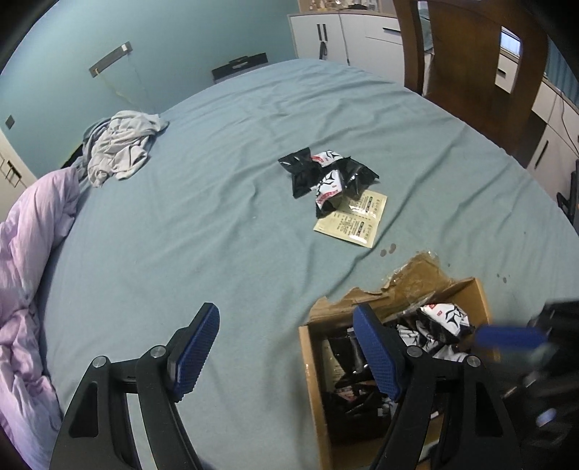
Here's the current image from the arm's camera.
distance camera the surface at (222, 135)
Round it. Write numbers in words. Forty-four centimetres.
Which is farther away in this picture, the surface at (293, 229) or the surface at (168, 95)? The surface at (168, 95).
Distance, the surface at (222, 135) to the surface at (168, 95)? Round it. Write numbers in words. One hundred thirty-two centimetres.
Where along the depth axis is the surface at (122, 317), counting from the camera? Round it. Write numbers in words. Twenty-six centimetres.
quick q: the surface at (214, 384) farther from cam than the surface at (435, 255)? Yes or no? No.
